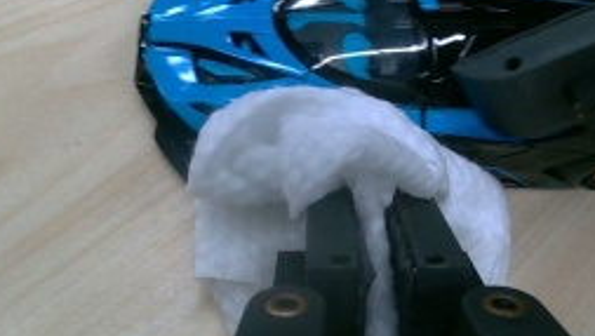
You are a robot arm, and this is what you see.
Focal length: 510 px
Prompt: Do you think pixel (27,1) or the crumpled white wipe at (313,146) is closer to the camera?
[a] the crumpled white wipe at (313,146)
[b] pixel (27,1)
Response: a

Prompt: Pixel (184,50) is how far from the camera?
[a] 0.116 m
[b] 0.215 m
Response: a

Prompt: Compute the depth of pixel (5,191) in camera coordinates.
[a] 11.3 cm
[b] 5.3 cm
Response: a

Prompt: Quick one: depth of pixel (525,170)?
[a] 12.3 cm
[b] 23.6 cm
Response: a

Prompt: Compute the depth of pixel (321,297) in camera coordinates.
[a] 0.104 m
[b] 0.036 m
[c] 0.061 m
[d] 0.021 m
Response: c

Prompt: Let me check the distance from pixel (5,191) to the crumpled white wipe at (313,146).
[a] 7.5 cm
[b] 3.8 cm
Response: a

